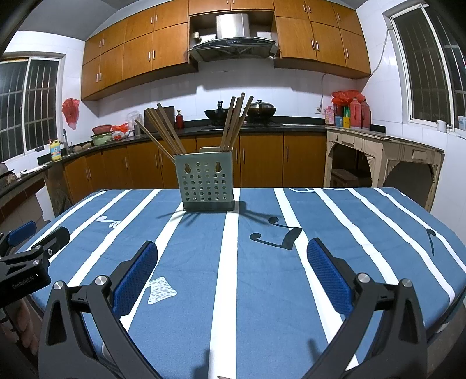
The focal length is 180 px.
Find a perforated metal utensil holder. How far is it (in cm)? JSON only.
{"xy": [206, 188], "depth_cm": 41.7}
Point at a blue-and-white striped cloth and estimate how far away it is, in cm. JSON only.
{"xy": [230, 304], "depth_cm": 19.6}
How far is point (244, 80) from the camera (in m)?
1.80
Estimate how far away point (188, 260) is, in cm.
27.6
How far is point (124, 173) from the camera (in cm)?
168.4
